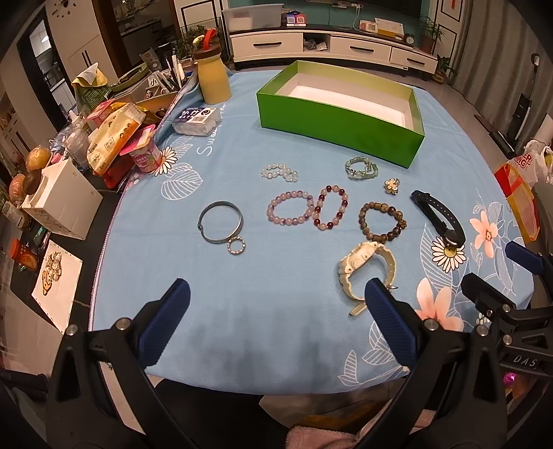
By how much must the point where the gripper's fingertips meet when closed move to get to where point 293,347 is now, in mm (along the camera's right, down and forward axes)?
(18, 97, 58)

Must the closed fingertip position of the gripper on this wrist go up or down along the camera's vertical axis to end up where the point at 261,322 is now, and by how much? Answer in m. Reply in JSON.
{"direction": "down", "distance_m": 0.074}

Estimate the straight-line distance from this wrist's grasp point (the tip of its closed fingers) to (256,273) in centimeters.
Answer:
10.7

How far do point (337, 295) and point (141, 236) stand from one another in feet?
0.89

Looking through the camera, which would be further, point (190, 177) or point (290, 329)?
point (190, 177)

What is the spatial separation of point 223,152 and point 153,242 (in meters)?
0.18

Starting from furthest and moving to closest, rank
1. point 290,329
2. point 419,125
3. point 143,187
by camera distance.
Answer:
point 143,187 > point 419,125 > point 290,329

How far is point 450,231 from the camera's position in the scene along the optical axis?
23.0 centimetres

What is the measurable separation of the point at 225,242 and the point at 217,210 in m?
0.05

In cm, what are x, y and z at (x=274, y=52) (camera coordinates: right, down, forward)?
(-1.9, -140.9, 139.4)

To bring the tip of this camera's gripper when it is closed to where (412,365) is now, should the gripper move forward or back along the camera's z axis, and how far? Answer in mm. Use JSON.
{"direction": "back", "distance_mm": 78}

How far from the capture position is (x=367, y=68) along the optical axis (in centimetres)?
150.8

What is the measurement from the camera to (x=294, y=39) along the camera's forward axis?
4.213ft

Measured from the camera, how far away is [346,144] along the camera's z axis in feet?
1.06

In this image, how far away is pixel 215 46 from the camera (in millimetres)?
332

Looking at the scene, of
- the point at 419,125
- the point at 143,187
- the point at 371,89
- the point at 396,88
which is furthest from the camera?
the point at 371,89

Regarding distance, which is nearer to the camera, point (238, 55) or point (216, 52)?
point (216, 52)

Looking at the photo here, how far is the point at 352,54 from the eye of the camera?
1.38 m

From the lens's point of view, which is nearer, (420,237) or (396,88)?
(420,237)

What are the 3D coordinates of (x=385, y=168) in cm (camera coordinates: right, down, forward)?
(17.5, -8.1, 30.2)

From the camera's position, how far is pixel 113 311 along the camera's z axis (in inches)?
8.10

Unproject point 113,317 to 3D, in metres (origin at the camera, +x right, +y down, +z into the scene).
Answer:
(-0.222, 0.134, 0.202)

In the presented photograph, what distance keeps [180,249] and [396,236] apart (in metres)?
0.28

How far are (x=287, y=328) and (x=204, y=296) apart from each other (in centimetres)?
9.9

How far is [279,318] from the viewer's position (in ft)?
0.67

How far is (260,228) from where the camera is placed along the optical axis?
0.26 m

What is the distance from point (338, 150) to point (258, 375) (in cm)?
33.4
